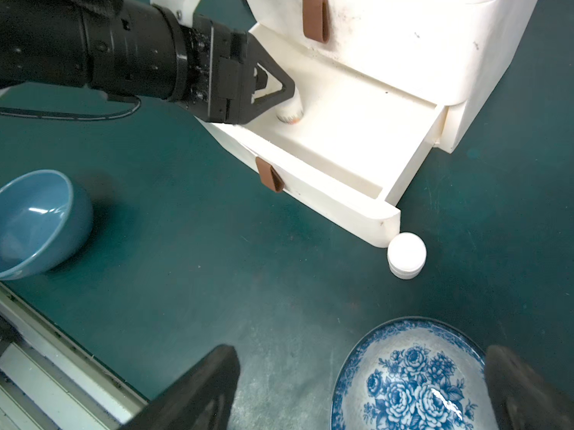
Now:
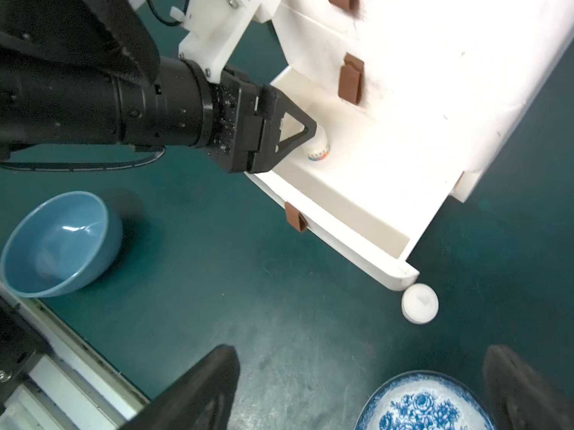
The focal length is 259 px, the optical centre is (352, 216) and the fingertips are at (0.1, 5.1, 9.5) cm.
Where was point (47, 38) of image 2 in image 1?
out of view
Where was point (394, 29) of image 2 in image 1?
out of view
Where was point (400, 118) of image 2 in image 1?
[372, 57]
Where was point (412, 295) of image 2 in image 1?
[398, 246]
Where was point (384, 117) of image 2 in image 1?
[356, 59]
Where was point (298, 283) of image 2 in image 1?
[278, 248]
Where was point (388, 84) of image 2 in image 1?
[355, 11]
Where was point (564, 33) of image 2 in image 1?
out of view
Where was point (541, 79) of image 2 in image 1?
out of view
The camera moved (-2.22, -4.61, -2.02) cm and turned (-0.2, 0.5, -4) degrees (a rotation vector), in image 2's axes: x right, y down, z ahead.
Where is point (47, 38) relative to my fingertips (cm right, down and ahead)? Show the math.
Match in image 1: out of view, so can't triangulate
Estimated depth ≈ 12.7 cm
Right of the camera ≈ -15.1 cm
Down from the camera ≈ -8.1 cm
From the fingertips = (right, down, depth) − fingertips = (-15.1, -8.1, 12.7) − (0.1, 5.1, 9.5) = (-15.2, -13.2, 3.2) cm
Would the fingertips close on that exact spot? no
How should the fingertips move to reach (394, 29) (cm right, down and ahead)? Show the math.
Match in image 1: out of view, so can't triangulate
Estimated depth ≈ 20.3 cm
Right of the camera ≈ 3.3 cm
Down from the camera ≈ -13.7 cm
From the fingertips = (right, down, depth) − fingertips = (3.3, -13.7, 20.3) − (0.1, 5.1, 9.5) = (3.2, -18.8, 10.8) cm
Would the fingertips close on that exact spot? no
